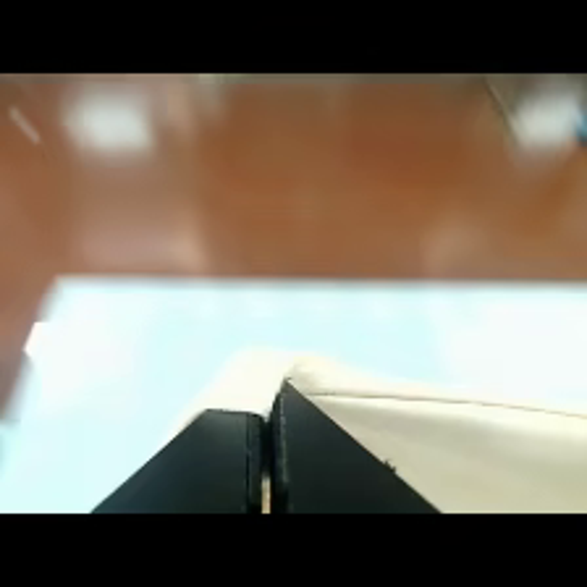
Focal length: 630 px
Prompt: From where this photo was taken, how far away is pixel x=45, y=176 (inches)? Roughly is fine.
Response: 39

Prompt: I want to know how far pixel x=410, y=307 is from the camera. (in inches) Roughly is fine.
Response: 32

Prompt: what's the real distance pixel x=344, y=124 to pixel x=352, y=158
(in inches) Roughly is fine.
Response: 4

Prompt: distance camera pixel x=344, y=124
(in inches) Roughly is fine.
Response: 44

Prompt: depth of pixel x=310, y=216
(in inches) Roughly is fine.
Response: 37

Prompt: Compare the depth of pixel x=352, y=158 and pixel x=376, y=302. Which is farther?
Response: pixel x=352, y=158

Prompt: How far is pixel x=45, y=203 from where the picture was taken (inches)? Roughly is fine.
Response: 38

